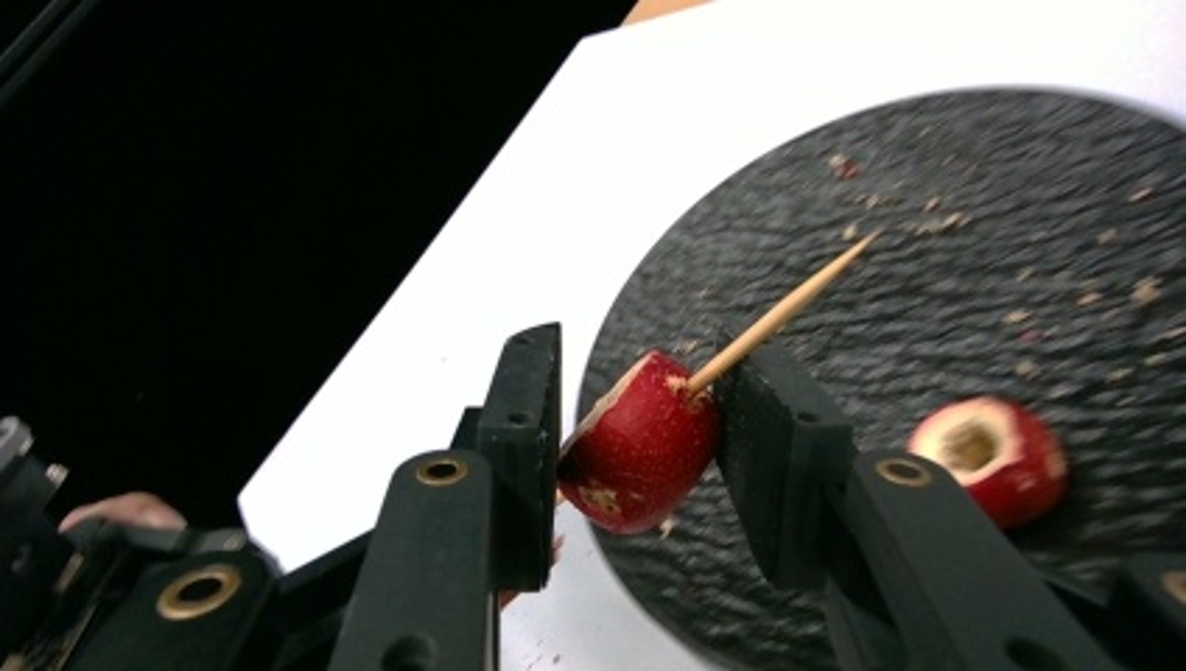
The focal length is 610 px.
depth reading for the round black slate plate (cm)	17.6
